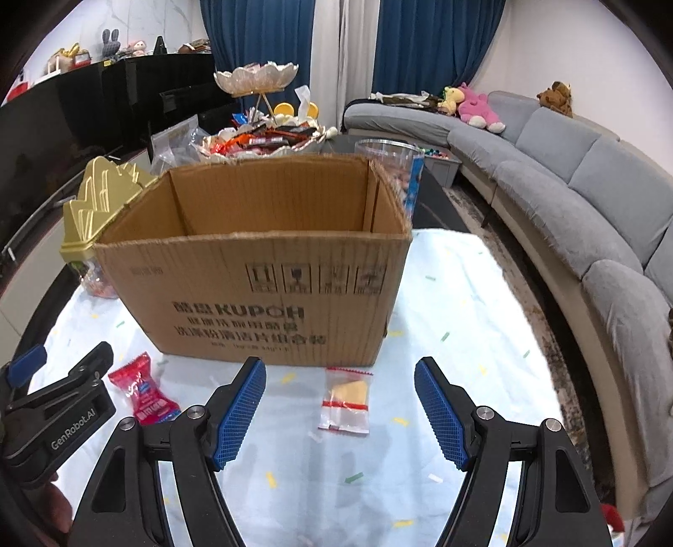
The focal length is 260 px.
Of the spot at [338, 77] and the spot at [165, 371], the more remote from the camera is the spot at [338, 77].
The distance from the camera to the spot at [388, 455] comes out to 182 mm.
The depth of the spot at [438, 83] exceeds that of the spot at [374, 223] by 1563 mm.
Looking at the spot at [189, 425] and the spot at [183, 379], what sits nearer the lens is the spot at [189, 425].
In the real scene, the spot at [183, 379] and the spot at [388, 455] are separated by 207 mm, point to point.
